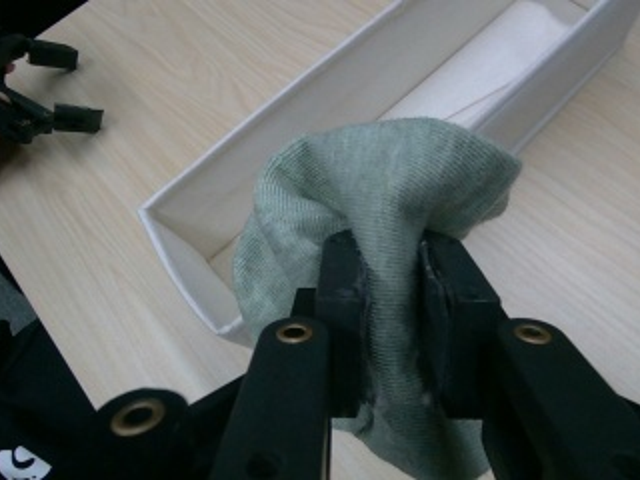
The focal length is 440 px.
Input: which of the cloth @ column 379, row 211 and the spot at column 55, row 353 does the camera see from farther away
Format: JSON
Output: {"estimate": "spot at column 55, row 353"}
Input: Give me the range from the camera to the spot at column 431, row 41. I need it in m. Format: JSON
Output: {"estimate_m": 0.342}
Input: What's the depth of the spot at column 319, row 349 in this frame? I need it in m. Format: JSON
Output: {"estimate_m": 0.069}
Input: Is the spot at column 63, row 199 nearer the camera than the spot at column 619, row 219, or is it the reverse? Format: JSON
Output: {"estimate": "spot at column 619, row 219"}
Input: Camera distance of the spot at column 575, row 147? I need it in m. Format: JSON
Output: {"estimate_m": 0.330}
